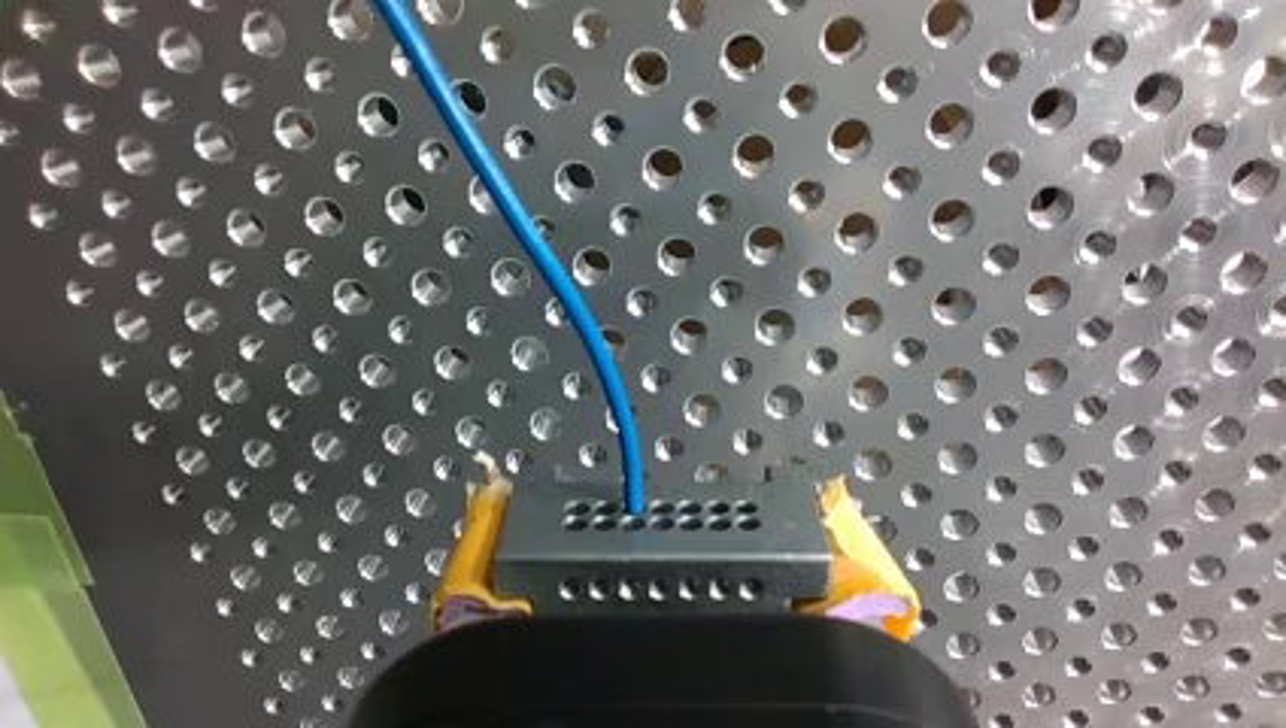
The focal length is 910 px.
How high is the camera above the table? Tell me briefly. The camera is 199 millimetres above the table.
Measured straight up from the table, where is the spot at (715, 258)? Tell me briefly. The spot at (715, 258) is 0 millimetres above the table.
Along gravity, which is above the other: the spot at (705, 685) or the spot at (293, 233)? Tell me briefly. Of the spot at (705, 685) and the spot at (293, 233), the spot at (705, 685) is higher.
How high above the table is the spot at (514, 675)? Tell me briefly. Relative to the table, the height of the spot at (514, 675) is 143 millimetres.
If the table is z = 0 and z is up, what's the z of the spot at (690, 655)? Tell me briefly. Measured up from the table, the spot at (690, 655) is at 139 millimetres.
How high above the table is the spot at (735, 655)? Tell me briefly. The spot at (735, 655) is 139 millimetres above the table.
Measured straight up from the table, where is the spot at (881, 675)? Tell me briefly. Measured up from the table, the spot at (881, 675) is at 139 millimetres.
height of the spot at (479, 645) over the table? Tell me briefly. The spot at (479, 645) is 140 millimetres above the table.
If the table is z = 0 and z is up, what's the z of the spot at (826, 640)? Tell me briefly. Relative to the table, the height of the spot at (826, 640) is 136 millimetres.
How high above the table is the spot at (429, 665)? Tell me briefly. Relative to the table, the height of the spot at (429, 665) is 141 millimetres.
